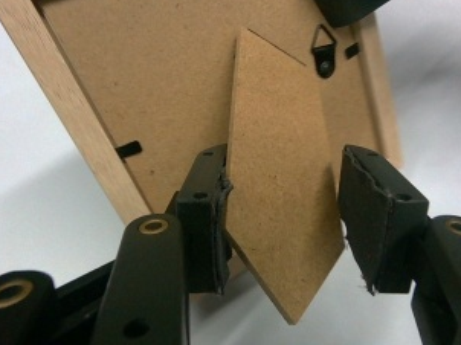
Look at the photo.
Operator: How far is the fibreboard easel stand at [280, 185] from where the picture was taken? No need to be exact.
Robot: 8 centimeters
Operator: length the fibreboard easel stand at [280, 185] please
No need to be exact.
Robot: 8 centimeters
